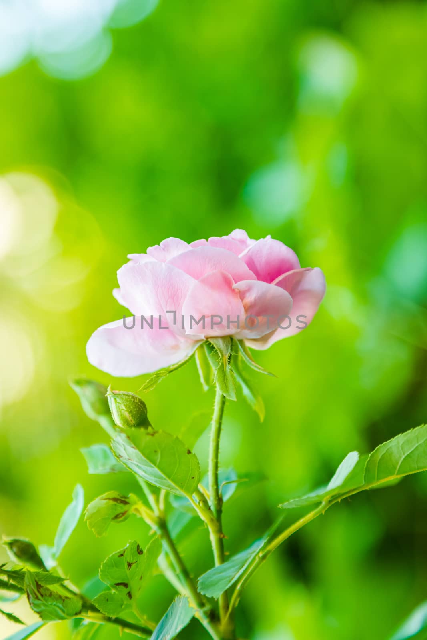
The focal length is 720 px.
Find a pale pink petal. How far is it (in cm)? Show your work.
Location: (135, 347)
Edge pixels: (86, 349), (197, 345)
Size in pixels = sqrt((197 - 86)^2 + (349 - 345)^2) = 111 px
Physical size ≈ 3.4 cm
Distance from the camera = focal length * physical size / size in pixels = 720 * 3.4 / 111 = 22.1 cm
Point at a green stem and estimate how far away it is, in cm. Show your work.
Location: (218, 501)
Edge pixels: (216, 389), (226, 637)
Size in pixels = sqrt((226 - 216)^2 + (637 - 389)^2) = 248 px
Physical size ≈ 7.3 cm
Distance from the camera = focal length * physical size / size in pixels = 720 * 7.3 / 248 = 21.2 cm
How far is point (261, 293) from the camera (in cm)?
20.5
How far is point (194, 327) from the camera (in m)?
0.210
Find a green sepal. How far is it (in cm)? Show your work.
Location: (249, 390)
Edge pixels: (232, 360), (263, 420)
Size in pixels = sqrt((263 - 232)^2 + (420 - 360)^2) = 68 px
Physical size ≈ 2.2 cm
Distance from the camera = focal length * physical size / size in pixels = 720 * 2.2 / 68 = 23.3 cm
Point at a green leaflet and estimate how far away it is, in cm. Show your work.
Location: (159, 459)
Edge pixels: (116, 437), (198, 481)
Size in pixels = sqrt((198 - 116)^2 + (481 - 437)^2) = 93 px
Physical size ≈ 2.5 cm
Distance from the camera = focal length * physical size / size in pixels = 720 * 2.5 / 93 = 19.4 cm
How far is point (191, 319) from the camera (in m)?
0.210
